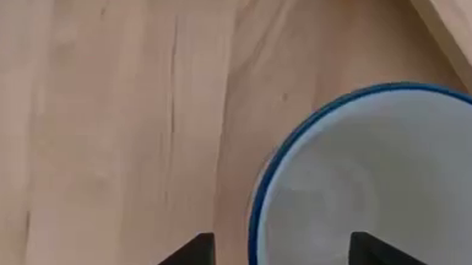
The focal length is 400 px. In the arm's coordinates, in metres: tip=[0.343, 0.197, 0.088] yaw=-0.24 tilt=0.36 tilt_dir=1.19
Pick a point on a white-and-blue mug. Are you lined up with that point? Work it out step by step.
White-and-blue mug: pixel (406, 166)
Where the gripper would land: (264, 217)
Error right in the image ≈ 0.049 m
Error up in the image ≈ 0.023 m
Image right, in the arm's axes = (cos(yaw), sin(yaw)) = (cos(-0.24), sin(-0.24)) = (0.971, -0.238)
Image up, in the arm's axes = (-sin(yaw), cos(yaw)) = (0.238, 0.971)
Move = error right · image right + error up · image up = 0.049 · (0.971, -0.238) + 0.023 · (0.238, 0.971) = (0.053, 0.011) m
Goal = tip + move = (0.343, 0.197) + (0.053, 0.011) = (0.396, 0.208) m
Distance to move = √(0.053² + 0.011²) = 0.054 m
Lined up (within 0.02 m)? 0.054 ≥ 0.02, so no
